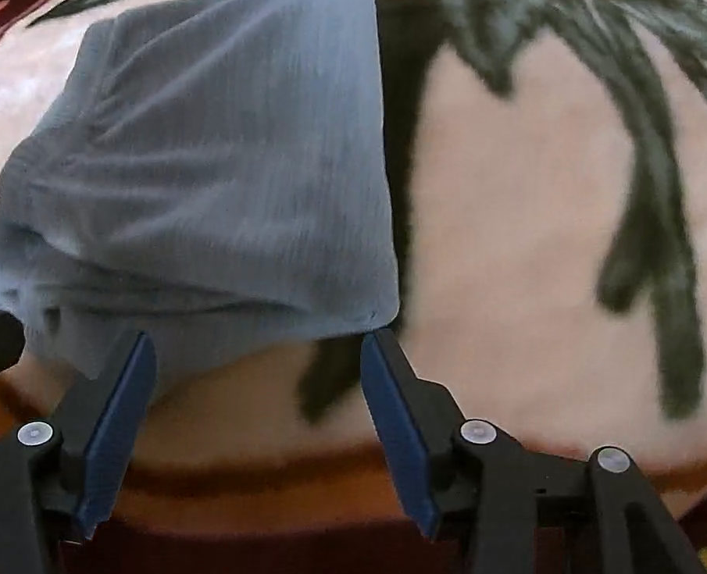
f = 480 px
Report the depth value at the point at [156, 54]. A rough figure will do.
Roughly 0.20 m.

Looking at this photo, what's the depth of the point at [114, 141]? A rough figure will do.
Roughly 0.19 m.

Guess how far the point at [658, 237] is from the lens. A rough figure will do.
Roughly 0.19 m.

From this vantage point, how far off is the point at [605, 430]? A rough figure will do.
Roughly 0.17 m.

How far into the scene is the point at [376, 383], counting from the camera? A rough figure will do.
Roughly 0.11 m.

